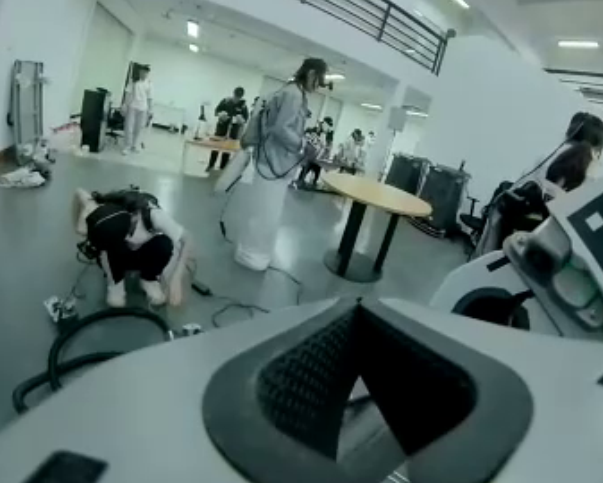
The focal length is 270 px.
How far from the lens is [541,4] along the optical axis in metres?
3.240

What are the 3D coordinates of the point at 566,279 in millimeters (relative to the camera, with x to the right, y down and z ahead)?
(160, 35, 123)

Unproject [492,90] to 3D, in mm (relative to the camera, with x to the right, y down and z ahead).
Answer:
(3137, -2397, 3251)

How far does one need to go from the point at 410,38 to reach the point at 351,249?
4259 mm

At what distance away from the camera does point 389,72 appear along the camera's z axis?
3855 millimetres

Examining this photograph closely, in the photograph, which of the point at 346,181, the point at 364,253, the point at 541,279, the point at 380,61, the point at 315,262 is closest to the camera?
the point at 541,279

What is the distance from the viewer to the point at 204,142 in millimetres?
3795

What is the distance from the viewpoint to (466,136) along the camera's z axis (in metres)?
3.783

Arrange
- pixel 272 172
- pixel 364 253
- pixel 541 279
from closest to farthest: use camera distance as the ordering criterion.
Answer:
1. pixel 541 279
2. pixel 272 172
3. pixel 364 253

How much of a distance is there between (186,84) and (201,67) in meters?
0.661

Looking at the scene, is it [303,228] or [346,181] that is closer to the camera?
[346,181]

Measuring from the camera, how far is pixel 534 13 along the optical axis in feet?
12.083

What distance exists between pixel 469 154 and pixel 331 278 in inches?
132.03

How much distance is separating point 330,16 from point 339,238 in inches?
130.95

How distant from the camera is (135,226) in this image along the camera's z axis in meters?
1.257

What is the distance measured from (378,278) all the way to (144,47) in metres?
8.256

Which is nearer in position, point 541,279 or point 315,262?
point 541,279

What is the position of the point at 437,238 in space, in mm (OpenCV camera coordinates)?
(2015, 26, 3757)

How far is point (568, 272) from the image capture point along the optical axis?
0.403ft

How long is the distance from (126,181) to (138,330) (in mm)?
2412

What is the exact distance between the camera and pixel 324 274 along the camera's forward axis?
7.661 feet

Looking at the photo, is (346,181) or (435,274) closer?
(346,181)

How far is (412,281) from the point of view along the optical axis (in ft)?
8.175
